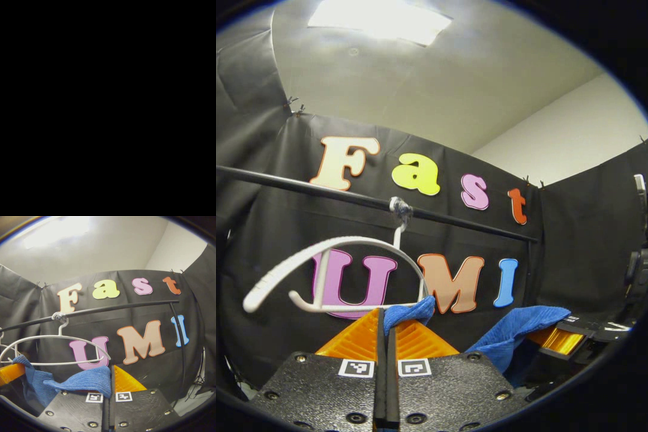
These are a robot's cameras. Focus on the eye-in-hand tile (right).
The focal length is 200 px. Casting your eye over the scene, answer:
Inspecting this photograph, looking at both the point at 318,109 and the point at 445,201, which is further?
the point at 318,109

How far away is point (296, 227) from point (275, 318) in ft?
1.277

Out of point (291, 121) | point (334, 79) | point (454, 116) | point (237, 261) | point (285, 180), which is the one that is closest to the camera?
point (285, 180)

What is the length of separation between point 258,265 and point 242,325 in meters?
0.273

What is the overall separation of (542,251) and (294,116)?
1520 millimetres

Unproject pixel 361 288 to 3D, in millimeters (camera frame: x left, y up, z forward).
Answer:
(228, -285, 582)

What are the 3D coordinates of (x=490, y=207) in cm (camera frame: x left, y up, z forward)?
(-31.1, 5.1, 97.9)

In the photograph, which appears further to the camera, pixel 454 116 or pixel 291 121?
pixel 454 116

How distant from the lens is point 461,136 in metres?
2.126

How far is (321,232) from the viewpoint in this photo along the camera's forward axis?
575 mm

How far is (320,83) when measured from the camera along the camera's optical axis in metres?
1.140

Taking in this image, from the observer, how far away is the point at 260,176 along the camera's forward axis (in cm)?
17.0

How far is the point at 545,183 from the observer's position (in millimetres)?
1235

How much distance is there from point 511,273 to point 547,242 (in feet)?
0.970

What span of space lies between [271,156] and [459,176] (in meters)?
0.877

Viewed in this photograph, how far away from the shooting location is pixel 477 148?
2.341 metres

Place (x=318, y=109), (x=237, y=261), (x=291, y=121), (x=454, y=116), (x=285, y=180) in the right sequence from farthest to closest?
(x=454, y=116) > (x=318, y=109) > (x=291, y=121) > (x=237, y=261) > (x=285, y=180)

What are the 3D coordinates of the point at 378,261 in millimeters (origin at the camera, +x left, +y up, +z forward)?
(183, -180, 628)

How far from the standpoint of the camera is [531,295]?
0.756m

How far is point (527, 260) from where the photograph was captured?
923mm

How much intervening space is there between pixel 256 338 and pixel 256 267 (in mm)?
311

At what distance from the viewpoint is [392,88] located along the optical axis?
1.397 m

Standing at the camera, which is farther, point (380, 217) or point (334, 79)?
point (334, 79)
